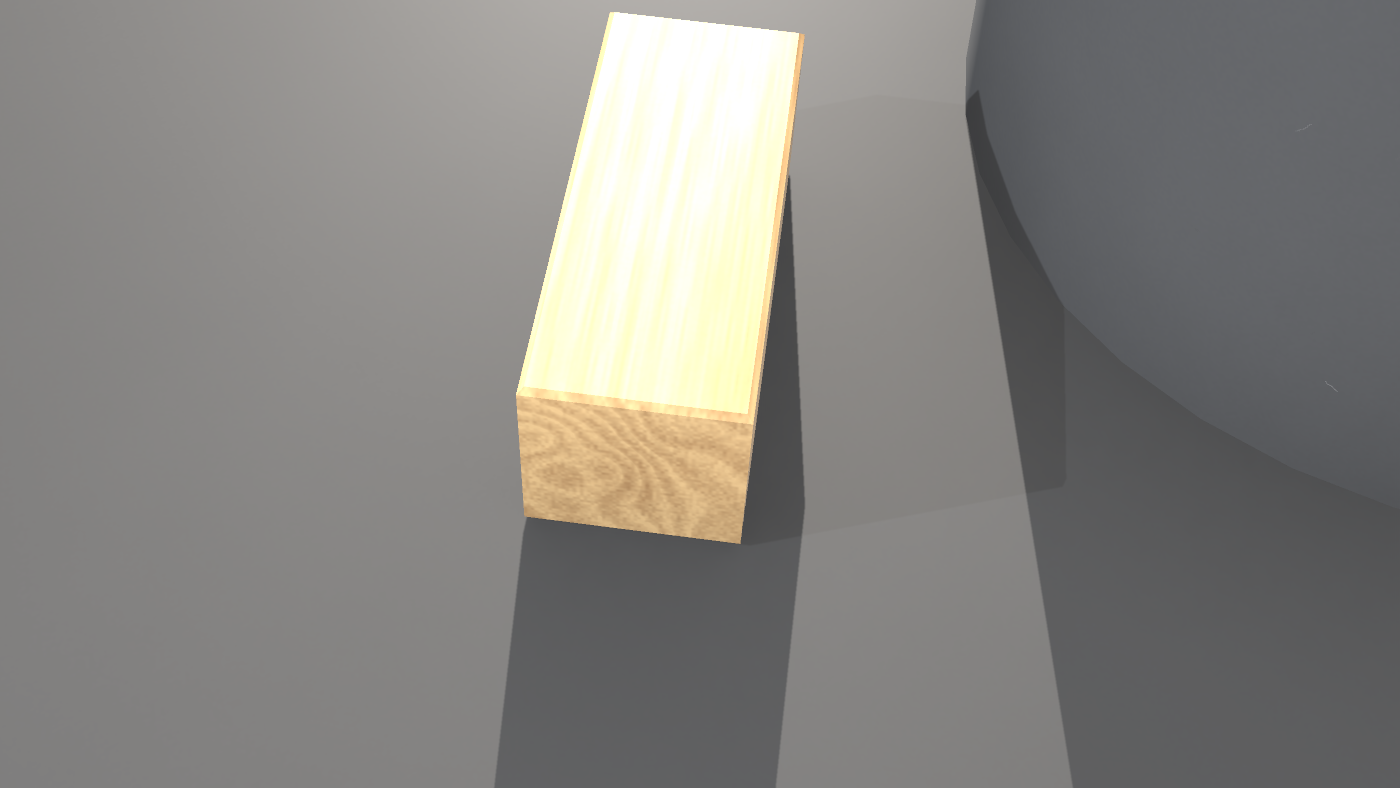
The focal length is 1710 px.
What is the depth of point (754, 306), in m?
0.220
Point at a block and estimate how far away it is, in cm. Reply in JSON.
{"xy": [662, 282], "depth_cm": 22.2}
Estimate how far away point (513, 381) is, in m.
0.247
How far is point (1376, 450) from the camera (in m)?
0.233
